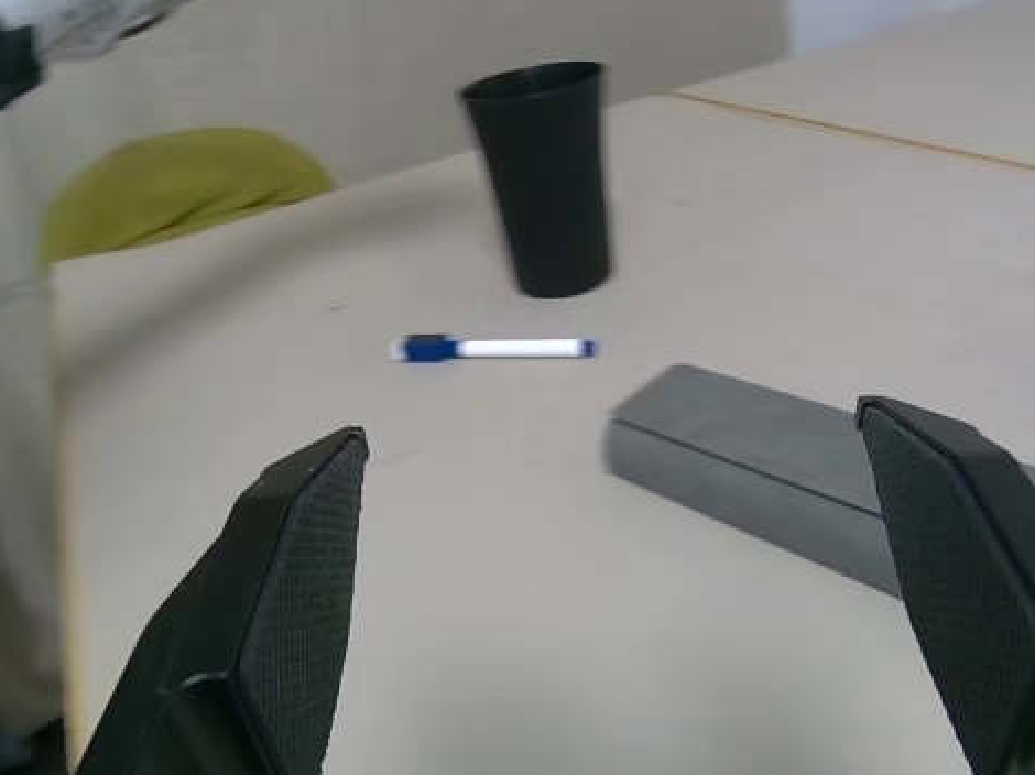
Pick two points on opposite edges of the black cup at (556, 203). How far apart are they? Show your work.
Actual span: about 13.4 cm
Edges: (529, 68), (574, 292)
Span in pixels = sqrt((574 - 529)^2 + (292 - 68)^2) = 228 px
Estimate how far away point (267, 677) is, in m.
0.087
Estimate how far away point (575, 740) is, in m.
0.246
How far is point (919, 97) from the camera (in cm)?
73.2
